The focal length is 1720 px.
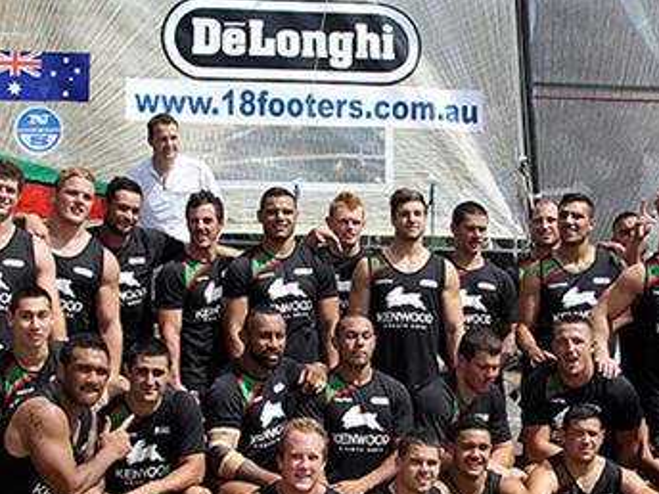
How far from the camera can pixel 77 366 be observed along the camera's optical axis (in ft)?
24.4

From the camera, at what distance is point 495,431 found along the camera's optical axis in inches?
345

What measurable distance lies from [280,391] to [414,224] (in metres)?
1.19

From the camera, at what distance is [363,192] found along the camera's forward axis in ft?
41.8

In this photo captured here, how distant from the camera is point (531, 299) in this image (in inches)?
372

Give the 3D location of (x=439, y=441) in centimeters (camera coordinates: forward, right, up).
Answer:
(859, 55, -97)

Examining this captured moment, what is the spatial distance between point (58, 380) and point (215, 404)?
1.15 m

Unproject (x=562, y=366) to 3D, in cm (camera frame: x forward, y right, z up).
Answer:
(864, 117, -60)

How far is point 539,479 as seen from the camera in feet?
27.5

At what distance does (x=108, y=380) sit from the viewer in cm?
821

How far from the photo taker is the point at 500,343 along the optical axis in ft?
29.0

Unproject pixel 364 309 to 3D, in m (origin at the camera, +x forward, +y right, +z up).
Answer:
(9.12, 0.19, -0.33)

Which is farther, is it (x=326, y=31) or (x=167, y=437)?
(x=326, y=31)

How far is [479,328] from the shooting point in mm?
9026

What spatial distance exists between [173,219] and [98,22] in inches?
111

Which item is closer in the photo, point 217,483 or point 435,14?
point 217,483

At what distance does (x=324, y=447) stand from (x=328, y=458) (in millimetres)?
576

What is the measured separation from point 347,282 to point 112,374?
4.88 ft

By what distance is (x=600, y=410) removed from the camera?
866 cm

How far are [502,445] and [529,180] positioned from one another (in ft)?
14.0
